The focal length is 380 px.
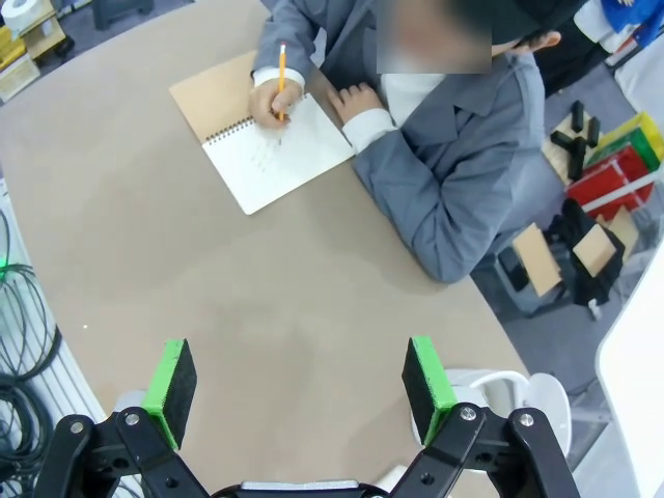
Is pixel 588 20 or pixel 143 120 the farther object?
pixel 588 20

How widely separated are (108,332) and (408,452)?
1.569 feet

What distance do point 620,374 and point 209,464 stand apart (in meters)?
0.860

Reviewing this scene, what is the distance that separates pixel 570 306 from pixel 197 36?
199.6 centimetres

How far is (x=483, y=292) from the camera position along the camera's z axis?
50.28 inches

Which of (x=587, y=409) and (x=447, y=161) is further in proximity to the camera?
(x=587, y=409)

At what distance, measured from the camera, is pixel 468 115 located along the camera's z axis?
48.2 cm

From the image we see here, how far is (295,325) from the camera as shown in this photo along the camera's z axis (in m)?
0.528

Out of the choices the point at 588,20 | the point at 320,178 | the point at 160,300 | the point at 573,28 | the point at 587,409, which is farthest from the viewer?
the point at 573,28

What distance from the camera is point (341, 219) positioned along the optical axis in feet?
1.900

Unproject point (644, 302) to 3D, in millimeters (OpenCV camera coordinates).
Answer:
(794, 113, 722)

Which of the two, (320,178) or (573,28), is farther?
(573,28)

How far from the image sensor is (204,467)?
0.452 m

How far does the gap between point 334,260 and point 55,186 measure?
47.3 centimetres

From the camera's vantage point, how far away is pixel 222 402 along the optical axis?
481 mm

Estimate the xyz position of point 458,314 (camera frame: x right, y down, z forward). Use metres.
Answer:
(0.203, 0.092, 0.587)

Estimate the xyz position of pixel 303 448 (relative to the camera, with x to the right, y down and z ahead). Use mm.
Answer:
(-42, 270, 489)

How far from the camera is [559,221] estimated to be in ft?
4.405

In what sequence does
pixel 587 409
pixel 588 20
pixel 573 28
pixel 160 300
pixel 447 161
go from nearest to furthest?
pixel 160 300
pixel 447 161
pixel 587 409
pixel 588 20
pixel 573 28

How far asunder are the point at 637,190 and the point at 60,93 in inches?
90.39

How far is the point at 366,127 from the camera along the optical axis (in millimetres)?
580

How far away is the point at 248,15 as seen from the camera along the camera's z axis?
2.099 ft

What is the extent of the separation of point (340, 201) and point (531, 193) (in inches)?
66.46
